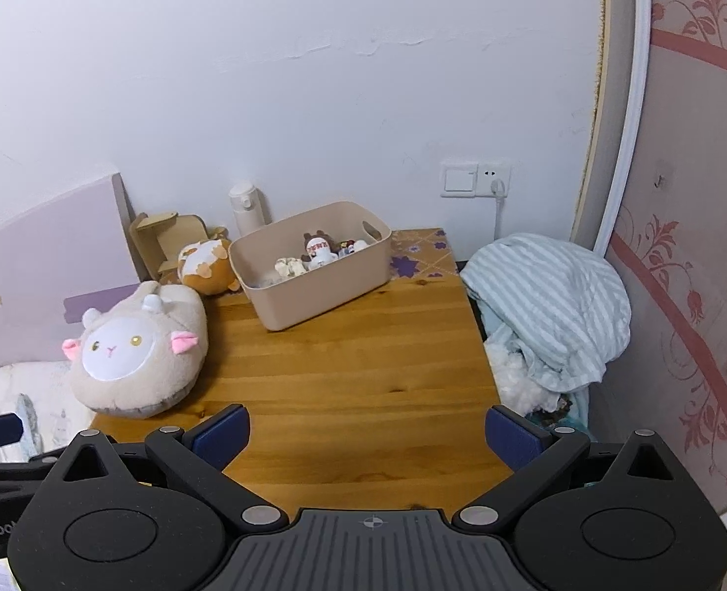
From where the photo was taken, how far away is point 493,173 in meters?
0.674

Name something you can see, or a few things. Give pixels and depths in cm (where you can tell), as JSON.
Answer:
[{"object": "wooden table", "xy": [354, 362]}, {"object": "large sheep plush", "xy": [137, 352]}, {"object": "cream scrunchie", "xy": [289, 267], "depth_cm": 59.4}, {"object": "beige plastic bin", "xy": [325, 293], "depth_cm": 53.7}, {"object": "orange-and-white plush", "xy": [206, 266]}]

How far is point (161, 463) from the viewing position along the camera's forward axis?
2.42 inches

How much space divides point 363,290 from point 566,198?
25.03 inches

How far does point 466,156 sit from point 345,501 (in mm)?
737

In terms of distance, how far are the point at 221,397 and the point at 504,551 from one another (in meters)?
0.487

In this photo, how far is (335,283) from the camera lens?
21.05 inches

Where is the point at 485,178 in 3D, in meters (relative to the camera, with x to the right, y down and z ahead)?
(0.303, -0.299, 0.685)

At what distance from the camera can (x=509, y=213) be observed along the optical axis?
2.423ft

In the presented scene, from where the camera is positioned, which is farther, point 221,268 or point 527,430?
point 221,268

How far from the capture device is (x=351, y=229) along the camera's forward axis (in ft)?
2.193

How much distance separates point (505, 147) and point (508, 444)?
0.739m

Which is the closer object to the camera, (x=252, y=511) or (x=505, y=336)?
(x=252, y=511)

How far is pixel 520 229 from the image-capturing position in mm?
764

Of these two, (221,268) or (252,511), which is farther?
(221,268)

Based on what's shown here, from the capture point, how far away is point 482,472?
0.335 m

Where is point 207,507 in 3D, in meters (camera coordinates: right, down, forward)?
(-0.035, 0.046, 0.048)

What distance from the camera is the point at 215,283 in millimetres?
582
